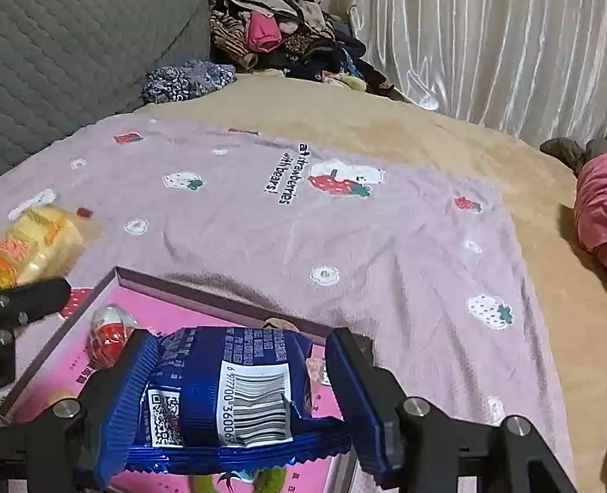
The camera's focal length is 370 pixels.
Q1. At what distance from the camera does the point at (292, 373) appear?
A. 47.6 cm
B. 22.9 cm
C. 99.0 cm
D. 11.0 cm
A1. D. 11.0 cm

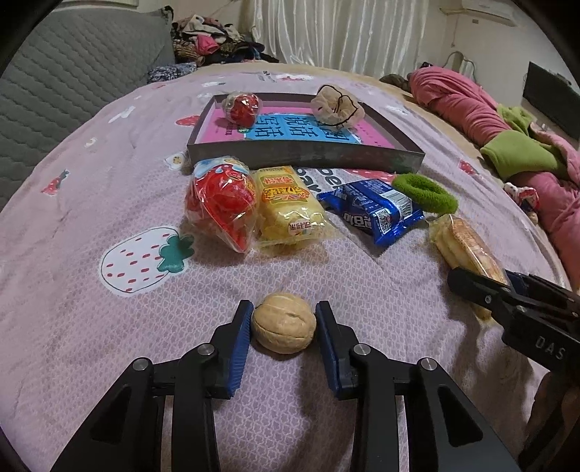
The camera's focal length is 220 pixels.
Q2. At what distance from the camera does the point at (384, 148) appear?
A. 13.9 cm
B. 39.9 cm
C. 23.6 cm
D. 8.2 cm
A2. C. 23.6 cm

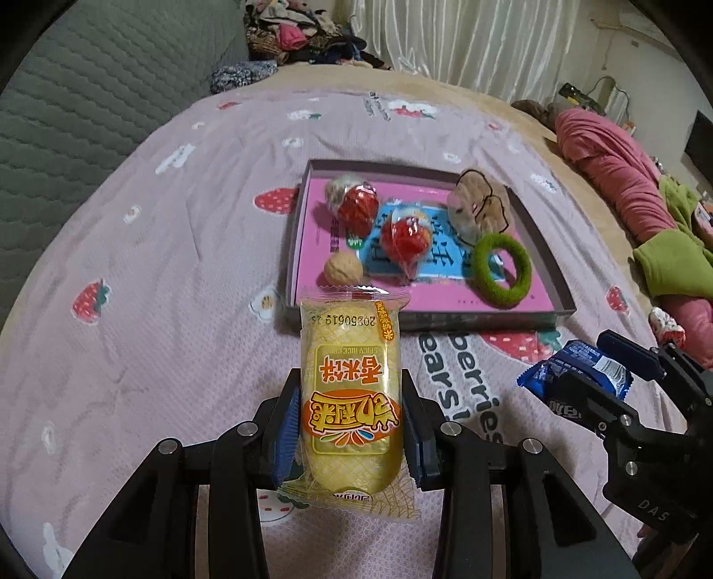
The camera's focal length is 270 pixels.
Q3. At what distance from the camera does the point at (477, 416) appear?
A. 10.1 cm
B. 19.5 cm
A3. B. 19.5 cm

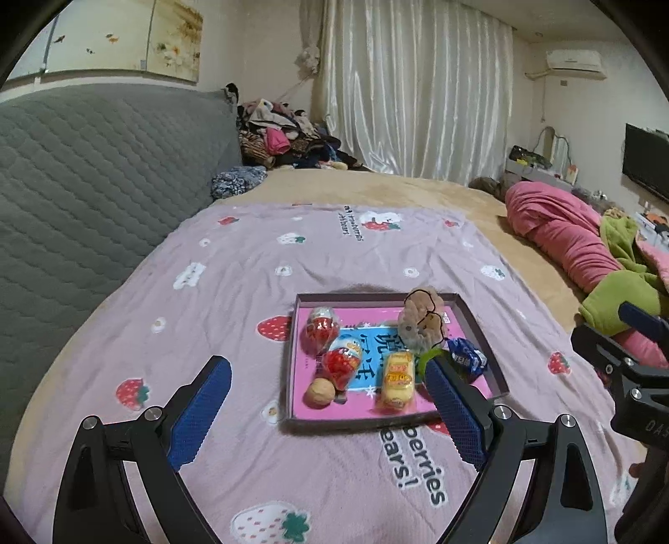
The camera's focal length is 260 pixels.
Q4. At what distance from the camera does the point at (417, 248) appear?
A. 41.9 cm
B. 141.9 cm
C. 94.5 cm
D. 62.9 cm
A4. D. 62.9 cm

